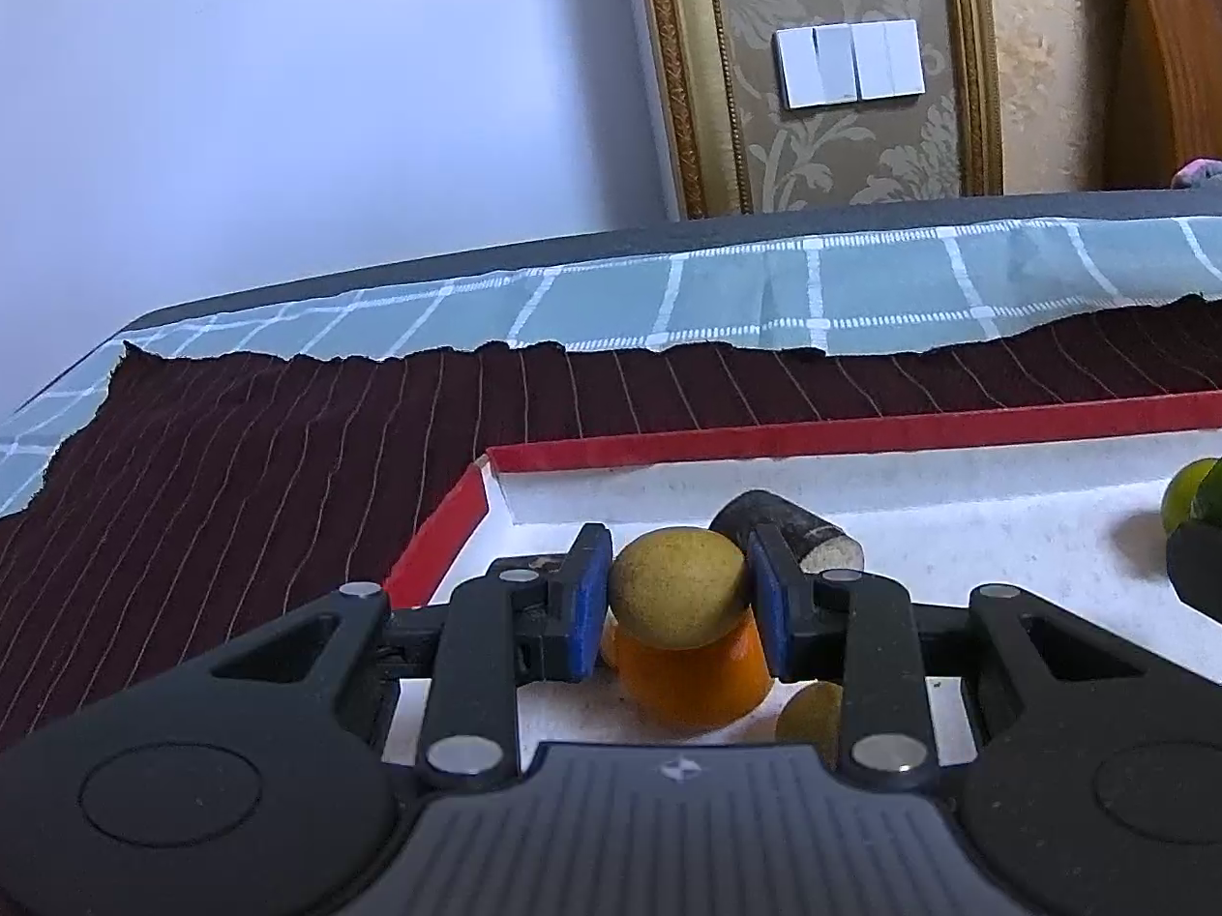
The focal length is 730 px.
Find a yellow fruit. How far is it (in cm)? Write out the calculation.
Location: (683, 581)
Edge pixels: (679, 527), (679, 648)
Size in the image = 648 - 527 = 121 px
True size ~ 2.4 cm
Depth = focal length * true size / size in the image = 730 * 2.4 / 121 = 14.5 cm
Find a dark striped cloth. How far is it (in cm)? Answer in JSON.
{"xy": [221, 490], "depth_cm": 32.1}
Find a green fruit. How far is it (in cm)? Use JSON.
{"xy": [1177, 499], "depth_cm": 18.3}
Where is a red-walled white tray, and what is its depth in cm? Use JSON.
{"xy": [1043, 499], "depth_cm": 22.9}
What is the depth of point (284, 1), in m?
0.695
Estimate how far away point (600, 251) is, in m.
0.541
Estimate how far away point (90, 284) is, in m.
0.774
